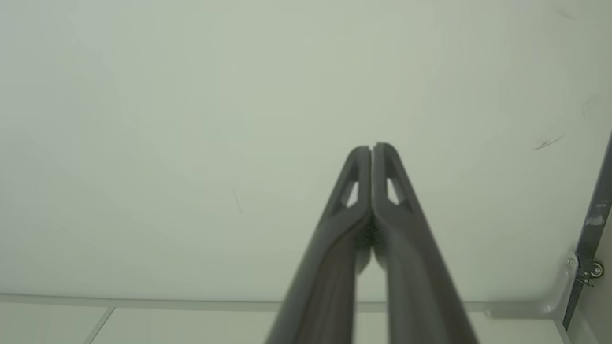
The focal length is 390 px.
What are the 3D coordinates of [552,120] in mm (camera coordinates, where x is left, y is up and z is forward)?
(-503, 103, 738)

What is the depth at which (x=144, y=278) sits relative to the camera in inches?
43.89

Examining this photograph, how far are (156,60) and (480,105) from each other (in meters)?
0.641

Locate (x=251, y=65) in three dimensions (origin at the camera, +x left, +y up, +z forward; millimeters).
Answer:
(103, 205, 754)

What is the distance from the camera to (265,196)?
3.033ft

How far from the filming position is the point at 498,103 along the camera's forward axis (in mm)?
736

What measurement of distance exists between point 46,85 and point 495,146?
0.929 meters

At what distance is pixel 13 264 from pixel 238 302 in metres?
0.611

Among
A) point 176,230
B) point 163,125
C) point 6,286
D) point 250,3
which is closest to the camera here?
point 250,3

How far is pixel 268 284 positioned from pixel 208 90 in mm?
556

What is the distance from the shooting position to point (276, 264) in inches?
40.98

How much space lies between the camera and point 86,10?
0.726 metres

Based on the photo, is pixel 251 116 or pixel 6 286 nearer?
pixel 251 116

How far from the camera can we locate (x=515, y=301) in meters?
1.022

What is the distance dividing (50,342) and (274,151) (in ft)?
2.484

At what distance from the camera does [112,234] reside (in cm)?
103.9

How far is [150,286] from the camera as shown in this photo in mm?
1132

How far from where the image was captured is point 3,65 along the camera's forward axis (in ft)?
2.647

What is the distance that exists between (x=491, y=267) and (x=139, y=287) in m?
0.944

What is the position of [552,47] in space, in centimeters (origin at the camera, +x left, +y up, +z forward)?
(-45.8, 23.0, 66.0)

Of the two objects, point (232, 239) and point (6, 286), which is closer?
point (232, 239)

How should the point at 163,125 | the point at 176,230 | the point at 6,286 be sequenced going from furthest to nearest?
the point at 6,286 > the point at 176,230 > the point at 163,125

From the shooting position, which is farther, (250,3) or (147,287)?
(147,287)
